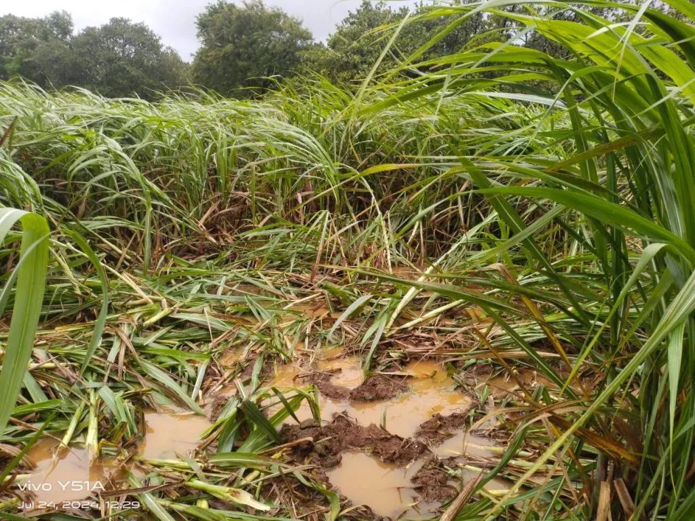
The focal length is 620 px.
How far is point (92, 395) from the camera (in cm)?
266.7
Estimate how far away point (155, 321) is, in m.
3.38
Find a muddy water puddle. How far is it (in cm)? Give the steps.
Position in the image: (384, 411)
Edge pixels: (270, 383), (469, 403)
Apparent size = √((469 - 270)² + (403 - 383)²) = 200 px
True size ≈ 89.2 cm
Depth = focal length × true size / apparent size = 620 × 89.2 / 200 = 276.5 cm
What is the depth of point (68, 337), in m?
3.12
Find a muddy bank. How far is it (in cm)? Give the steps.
Position in the image: (349, 440)
Edge pixels: (280, 435), (427, 449)
Apparent size = √((427 - 280)² + (449 - 435)²) = 148 px
True size ≈ 58.6 cm
Depth = focal length × true size / apparent size = 620 × 58.6 / 148 = 245.5 cm
